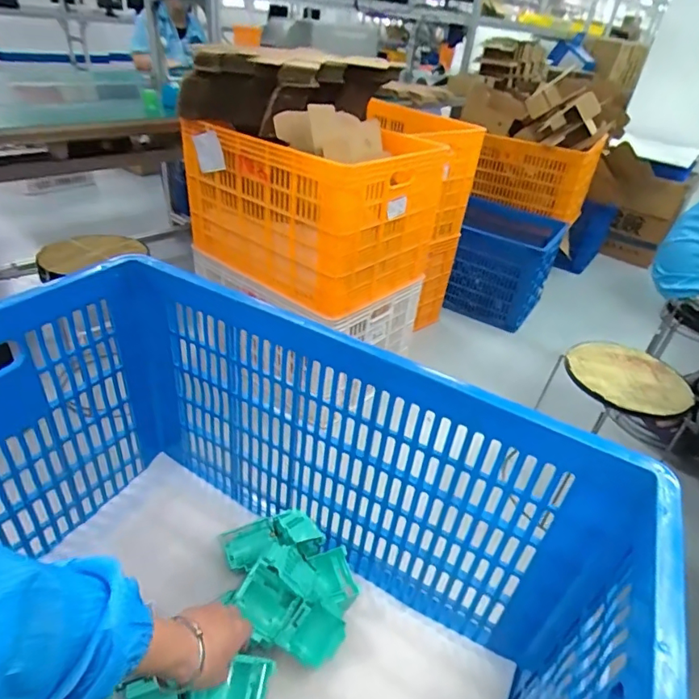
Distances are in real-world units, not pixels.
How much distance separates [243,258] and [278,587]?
1.044 metres

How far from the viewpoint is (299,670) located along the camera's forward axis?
1.999ft

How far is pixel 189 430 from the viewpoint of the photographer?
788 millimetres

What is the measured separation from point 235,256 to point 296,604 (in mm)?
1096

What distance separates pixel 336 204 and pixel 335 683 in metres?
0.983

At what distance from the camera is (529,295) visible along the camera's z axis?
2217mm

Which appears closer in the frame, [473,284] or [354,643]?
[354,643]

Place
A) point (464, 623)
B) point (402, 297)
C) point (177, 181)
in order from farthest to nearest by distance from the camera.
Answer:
point (177, 181) > point (402, 297) > point (464, 623)

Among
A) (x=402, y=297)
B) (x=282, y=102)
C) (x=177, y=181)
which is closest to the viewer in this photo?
(x=282, y=102)

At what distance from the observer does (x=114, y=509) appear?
2.545 feet

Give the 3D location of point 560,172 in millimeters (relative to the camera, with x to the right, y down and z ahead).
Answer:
(1024, -860, 2376)

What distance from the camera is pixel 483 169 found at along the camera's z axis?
256.7 cm

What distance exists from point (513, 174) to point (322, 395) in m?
2.341

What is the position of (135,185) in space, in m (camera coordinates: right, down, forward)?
(-1.117, -0.856, 2.552)

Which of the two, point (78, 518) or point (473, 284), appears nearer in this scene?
point (78, 518)

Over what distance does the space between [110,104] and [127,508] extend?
1708mm

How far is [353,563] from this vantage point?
0.729 meters

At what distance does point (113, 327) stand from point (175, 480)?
0.947 ft

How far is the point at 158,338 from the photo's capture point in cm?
69.7

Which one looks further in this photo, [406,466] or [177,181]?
[177,181]

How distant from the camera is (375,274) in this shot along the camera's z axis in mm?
1409

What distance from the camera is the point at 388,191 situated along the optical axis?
1.304 metres

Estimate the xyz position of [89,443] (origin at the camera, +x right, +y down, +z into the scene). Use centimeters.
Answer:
(-37.5, 13.5, 70.5)
